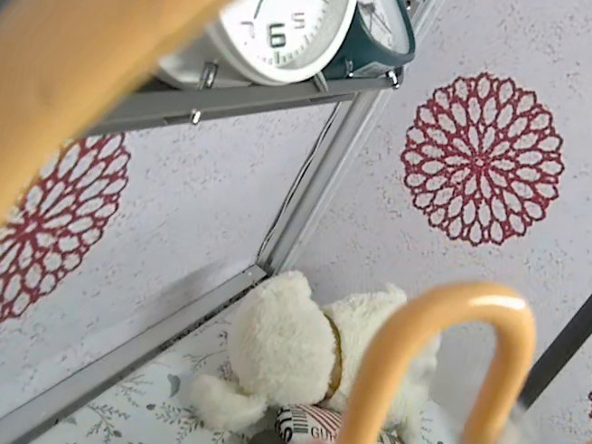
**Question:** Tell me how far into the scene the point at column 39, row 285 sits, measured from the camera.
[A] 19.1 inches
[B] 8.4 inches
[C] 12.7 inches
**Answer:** A

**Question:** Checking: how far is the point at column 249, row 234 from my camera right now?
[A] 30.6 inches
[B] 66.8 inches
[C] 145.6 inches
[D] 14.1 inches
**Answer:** A

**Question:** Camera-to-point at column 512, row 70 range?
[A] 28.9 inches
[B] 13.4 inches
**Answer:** A

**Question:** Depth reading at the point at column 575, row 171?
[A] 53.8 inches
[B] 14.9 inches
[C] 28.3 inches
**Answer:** C

